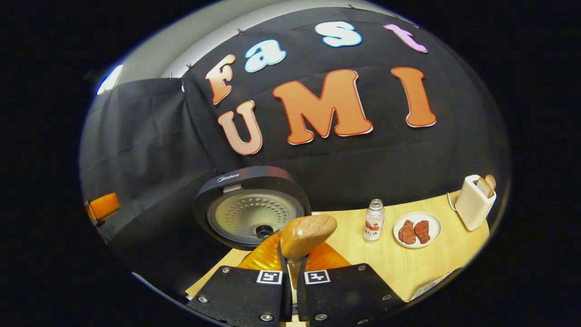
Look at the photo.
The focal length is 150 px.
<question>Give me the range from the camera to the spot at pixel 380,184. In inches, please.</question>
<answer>22.5</answer>
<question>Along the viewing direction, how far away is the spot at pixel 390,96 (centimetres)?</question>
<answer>41.7</answer>
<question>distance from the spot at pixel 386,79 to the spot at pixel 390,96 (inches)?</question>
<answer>3.5</answer>
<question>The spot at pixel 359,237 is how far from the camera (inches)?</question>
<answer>17.4</answer>
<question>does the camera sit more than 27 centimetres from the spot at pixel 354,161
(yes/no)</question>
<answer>Yes</answer>
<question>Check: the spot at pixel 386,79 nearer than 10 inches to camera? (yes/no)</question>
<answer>No</answer>
